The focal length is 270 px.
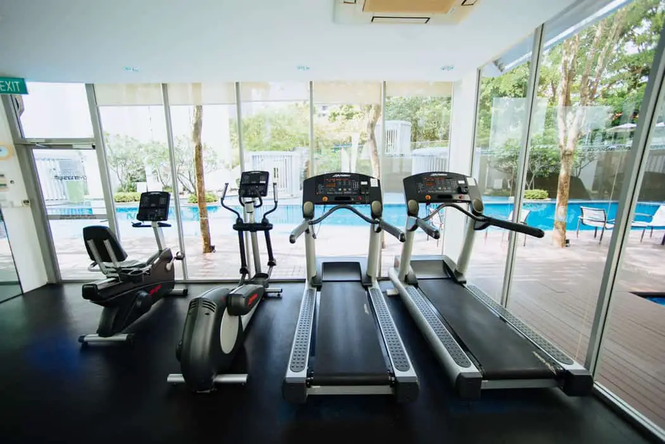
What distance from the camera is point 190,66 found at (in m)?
3.19

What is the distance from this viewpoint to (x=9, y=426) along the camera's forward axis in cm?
192

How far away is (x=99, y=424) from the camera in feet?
6.36

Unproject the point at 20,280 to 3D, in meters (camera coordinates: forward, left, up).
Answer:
(4.09, 4.75, -0.90)

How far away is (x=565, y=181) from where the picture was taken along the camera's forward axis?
277 centimetres

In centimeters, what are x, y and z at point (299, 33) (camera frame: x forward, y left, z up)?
(246, 30, 173)

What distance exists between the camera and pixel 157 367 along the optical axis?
2506 millimetres

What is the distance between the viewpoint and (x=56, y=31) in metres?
2.38

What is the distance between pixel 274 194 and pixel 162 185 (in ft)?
6.68

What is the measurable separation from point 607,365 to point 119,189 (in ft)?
21.0

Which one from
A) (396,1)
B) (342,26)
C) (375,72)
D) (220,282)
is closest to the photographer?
(396,1)

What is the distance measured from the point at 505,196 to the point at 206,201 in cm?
446

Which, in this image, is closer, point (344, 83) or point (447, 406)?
point (447, 406)

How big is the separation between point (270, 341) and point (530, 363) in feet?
7.60

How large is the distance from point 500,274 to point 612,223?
5.13 feet

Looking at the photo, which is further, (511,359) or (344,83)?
(344,83)

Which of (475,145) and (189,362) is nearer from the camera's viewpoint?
(189,362)

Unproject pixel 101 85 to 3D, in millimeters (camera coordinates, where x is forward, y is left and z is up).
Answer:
(3961, 3399, 2005)

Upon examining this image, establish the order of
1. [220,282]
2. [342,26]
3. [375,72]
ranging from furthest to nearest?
[220,282] > [375,72] > [342,26]

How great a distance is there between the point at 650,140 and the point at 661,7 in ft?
2.87

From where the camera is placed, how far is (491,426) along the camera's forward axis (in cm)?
186

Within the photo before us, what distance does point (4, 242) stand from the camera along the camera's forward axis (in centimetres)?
395

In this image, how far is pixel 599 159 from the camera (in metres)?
2.37
